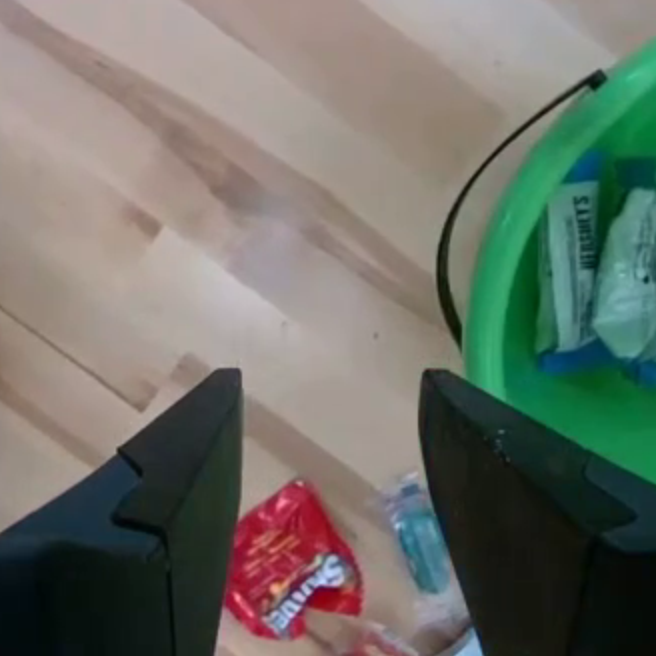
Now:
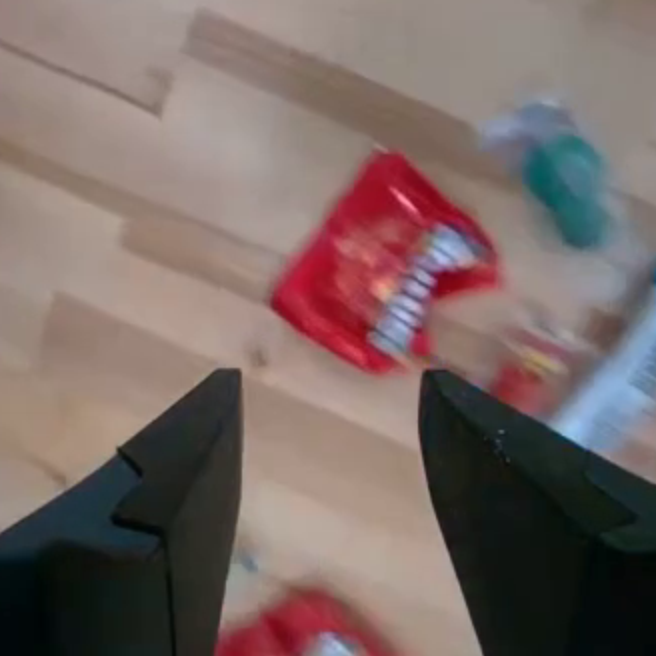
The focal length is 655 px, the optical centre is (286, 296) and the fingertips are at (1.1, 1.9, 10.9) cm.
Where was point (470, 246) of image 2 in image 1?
[345, 570]
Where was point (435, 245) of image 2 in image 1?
[319, 565]
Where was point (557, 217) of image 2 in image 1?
[410, 562]
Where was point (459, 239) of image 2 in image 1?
[337, 562]
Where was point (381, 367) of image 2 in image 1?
[265, 633]
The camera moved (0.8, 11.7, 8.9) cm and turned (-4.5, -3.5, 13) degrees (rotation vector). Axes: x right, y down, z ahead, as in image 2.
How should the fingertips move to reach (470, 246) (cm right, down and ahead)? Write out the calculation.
Match in image 1: (345, 570)
Lens distortion: small
Corrected for the turn = (345, 570) rotated by (4.5, 3.5, -13) degrees = (437, 490)
Shift in y = 490 - 246 = 244 px
Pixels from centre = 490 - 296 = 194 px
Depth = (focal length * move down - pixels from centre * move ahead) / shift = (655 * 11.7 - 194 * 8.9) / 244 = (7663.5 - 1726.6) / 244 = 5936.9 / 244 = 24.3 cm
Right of the camera = (x - centre x) * depth / focal length = (470 - 286) * 24.3 / 655 = 6.8 cm
Down from the camera = (y - centre y) * depth / focal length = (246 - 296) * 24.3 / 655 = -1.9 cm
From the fingertips = (right, down, depth) - fingertips = (6.8, -1.9, 24.3) - (1.1, 1.9, 10.9) = (5.7, -3.8, 13.4) cm
Between the fingers? no
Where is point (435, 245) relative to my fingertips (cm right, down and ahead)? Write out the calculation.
Match in image 1: (319, 565)
Lens distortion: small
Corrected for the turn = (319, 565) rotated by (4.5, 3.5, -13) degrees = (410, 490)
Shift in y = 490 - 245 = 245 px
Pixels from centre = 490 - 296 = 194 px
Depth = (focal length * move down - pixels from centre * move ahead) / shift = (655 * 11.7 - 194 * 8.9) / 245 = (7663.5 - 1726.6) / 245 = 5936.9 / 245 = 24.2 cm
Right of the camera = (x - centre x) * depth / focal length = (435 - 286) * 24.2 / 655 = 5.5 cm
Down from the camera = (y - centre y) * depth / focal length = (245 - 296) * 24.2 / 655 = -1.9 cm
From the fingertips = (right, down, depth) - fingertips = (5.5, -1.9, 24.2) - (1.1, 1.9, 10.9) = (4.4, -3.8, 13.3) cm
Between the fingers? no
